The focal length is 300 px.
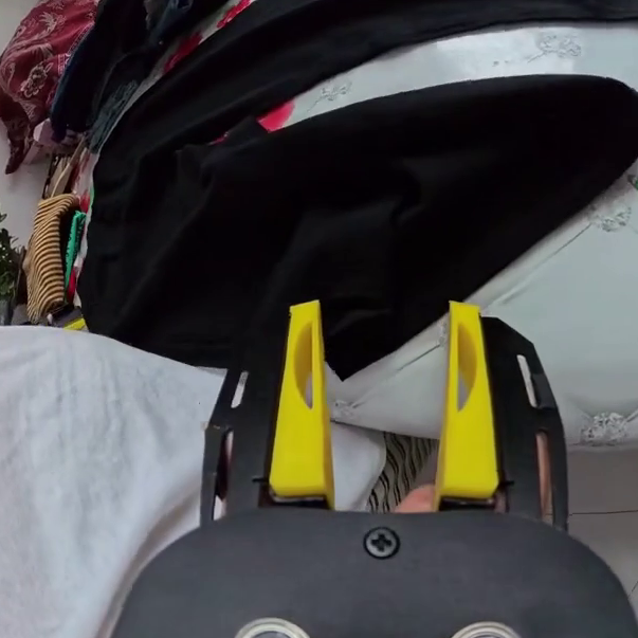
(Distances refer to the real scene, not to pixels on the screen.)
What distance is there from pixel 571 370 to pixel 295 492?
181 mm

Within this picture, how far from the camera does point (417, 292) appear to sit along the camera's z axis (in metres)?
0.191

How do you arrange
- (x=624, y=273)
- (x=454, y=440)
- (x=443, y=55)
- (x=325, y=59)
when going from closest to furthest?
(x=454, y=440) → (x=624, y=273) → (x=443, y=55) → (x=325, y=59)

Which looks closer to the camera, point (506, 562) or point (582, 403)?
point (506, 562)

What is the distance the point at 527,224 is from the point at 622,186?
79 mm

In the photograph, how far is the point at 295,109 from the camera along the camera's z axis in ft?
0.871

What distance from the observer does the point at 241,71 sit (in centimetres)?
30.9

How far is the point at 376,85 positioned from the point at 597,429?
32.8cm

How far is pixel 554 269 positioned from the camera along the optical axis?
0.480 feet

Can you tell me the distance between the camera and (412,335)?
201 millimetres

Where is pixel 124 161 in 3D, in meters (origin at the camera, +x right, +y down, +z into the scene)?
(-0.392, -0.296, 0.474)

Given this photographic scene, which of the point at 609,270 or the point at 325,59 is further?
the point at 325,59

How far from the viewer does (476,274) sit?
17.4 cm

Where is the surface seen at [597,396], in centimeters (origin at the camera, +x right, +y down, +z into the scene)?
(17.4, 5.2, 13.1)

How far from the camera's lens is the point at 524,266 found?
6.22 inches

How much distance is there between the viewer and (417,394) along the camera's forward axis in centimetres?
20.1

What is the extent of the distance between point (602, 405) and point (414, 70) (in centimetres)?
30.1
